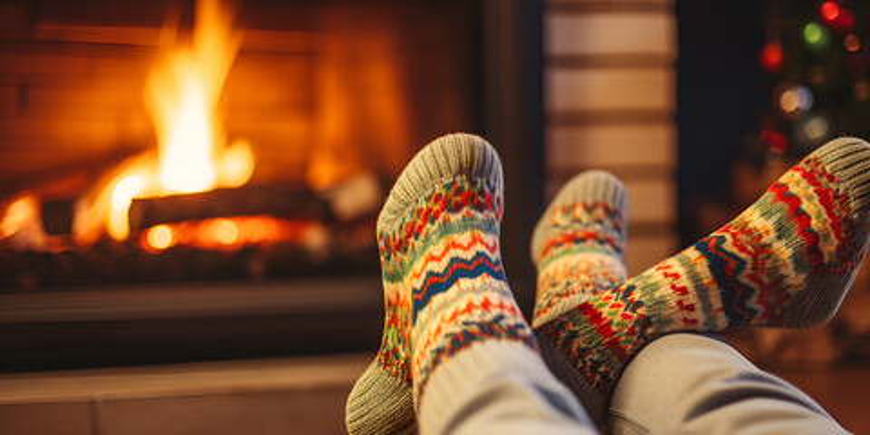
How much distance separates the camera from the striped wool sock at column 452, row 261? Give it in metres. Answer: 0.931 metres
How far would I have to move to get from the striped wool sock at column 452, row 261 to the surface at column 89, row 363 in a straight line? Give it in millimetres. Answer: 561 millimetres
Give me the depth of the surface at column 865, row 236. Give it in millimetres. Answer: 976 millimetres
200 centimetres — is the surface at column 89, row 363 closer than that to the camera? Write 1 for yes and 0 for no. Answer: 1
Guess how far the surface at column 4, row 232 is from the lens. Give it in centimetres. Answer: 132.4 centimetres
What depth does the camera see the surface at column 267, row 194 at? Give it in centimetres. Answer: 138.5 centimetres
